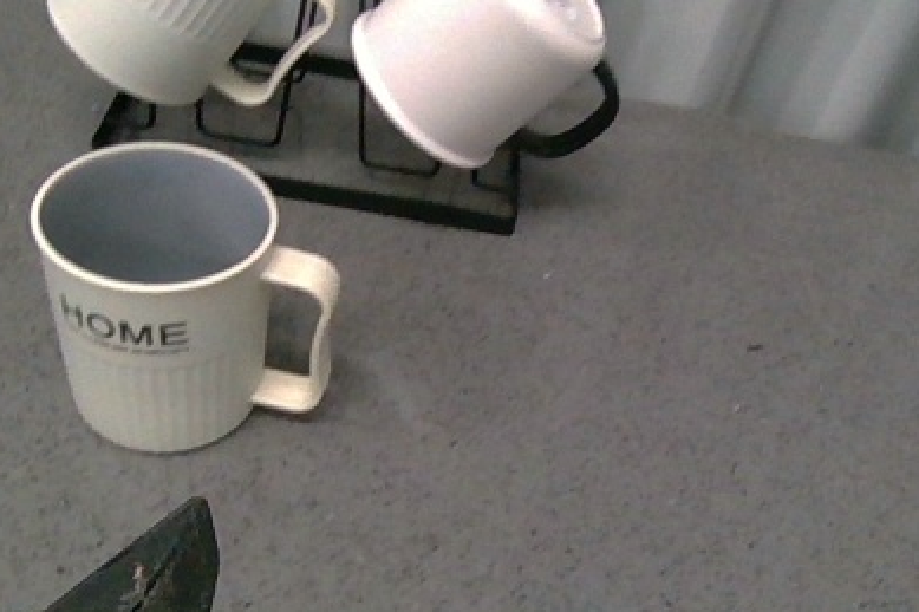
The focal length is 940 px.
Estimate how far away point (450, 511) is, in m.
0.38
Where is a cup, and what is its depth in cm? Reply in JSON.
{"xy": [164, 263], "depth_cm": 39.6}
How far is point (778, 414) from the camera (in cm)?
46.2
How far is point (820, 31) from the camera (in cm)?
66.1
